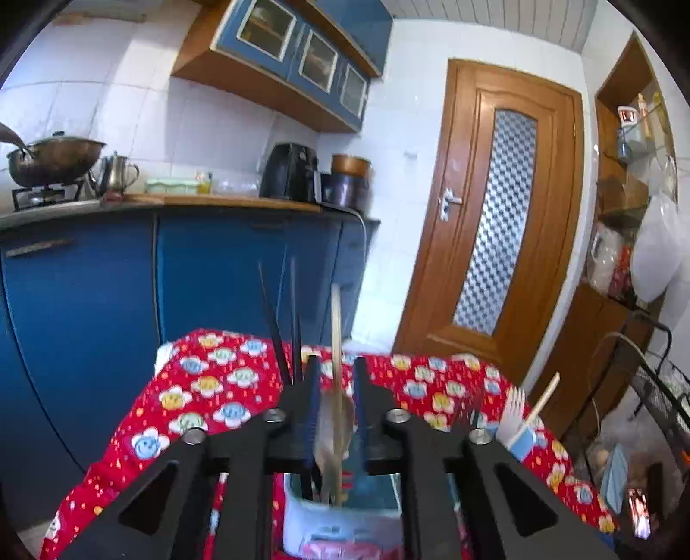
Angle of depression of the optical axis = 15°
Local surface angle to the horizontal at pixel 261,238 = 88°
